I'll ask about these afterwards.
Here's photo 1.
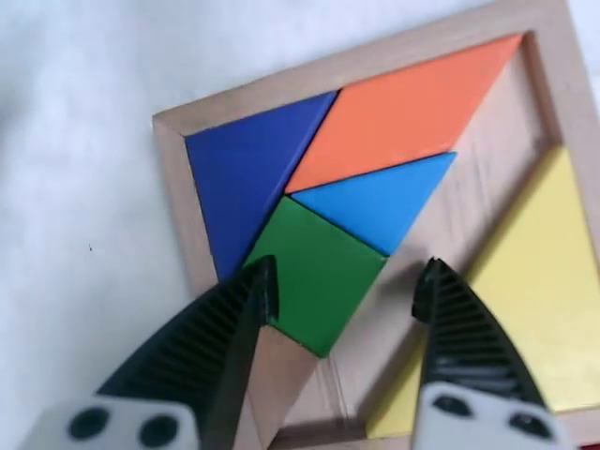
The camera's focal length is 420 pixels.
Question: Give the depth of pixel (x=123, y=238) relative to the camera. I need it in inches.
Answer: 7 inches

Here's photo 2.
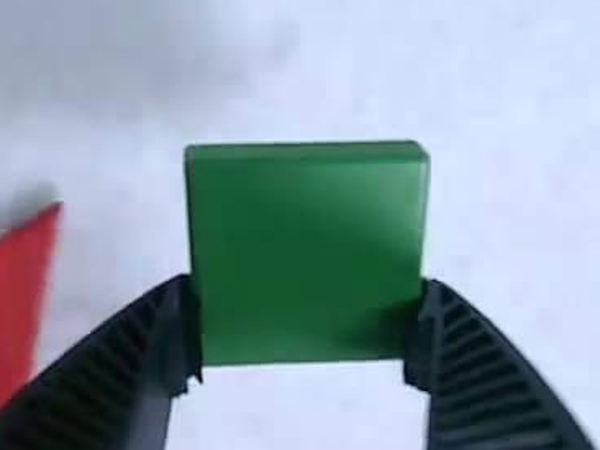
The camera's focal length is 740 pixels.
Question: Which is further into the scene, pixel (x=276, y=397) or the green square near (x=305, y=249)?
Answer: pixel (x=276, y=397)

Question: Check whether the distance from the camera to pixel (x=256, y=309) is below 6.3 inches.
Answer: yes

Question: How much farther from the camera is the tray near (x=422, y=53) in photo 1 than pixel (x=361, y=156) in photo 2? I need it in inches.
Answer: 1 inch

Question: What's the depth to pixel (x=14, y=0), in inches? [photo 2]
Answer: 6 inches

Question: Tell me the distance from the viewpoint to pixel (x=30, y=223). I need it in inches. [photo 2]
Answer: 6 inches

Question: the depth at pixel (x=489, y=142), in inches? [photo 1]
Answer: 6 inches

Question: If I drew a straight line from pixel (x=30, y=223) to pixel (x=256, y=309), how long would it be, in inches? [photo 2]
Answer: 3 inches

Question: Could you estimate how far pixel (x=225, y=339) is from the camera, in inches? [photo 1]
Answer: 4 inches

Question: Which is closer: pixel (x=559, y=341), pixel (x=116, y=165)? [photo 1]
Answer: pixel (x=559, y=341)

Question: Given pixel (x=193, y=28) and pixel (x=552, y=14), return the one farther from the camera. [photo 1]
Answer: pixel (x=193, y=28)

